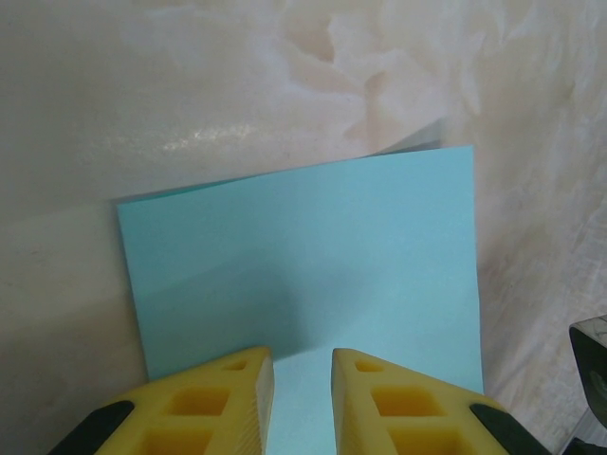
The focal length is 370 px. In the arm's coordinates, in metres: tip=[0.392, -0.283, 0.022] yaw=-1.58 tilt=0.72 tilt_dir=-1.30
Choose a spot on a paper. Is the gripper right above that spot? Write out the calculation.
Paper: at (308, 261)
Going straight down, the gripper lands at: (292, 360)
Gap right in the picture ~ 0.006 m
Gap up in the picture ~ 0.026 m
Picture right, in the arm's axes = (cos(yaw), sin(yaw)) = (cos(-1.58), sin(-1.58)) = (-0.009, -1.000)
Picture up, in the arm's axes = (-sin(yaw), cos(yaw)) = (1.000, -0.009)
Move = gap right * picture right + gap up * picture up = 0.006 * (-0.009, -1.000) + 0.026 * (1.000, -0.009) = (0.026, -0.006) m
Goal = tip + move = (0.392, -0.283) + (0.026, -0.006) = (0.418, -0.289) m
Length of the move = sqrt(0.026**2 + (-0.006)**2) = 0.027 m
Lined up (within 0.02 m)? 0.027 >= 0.02, so no
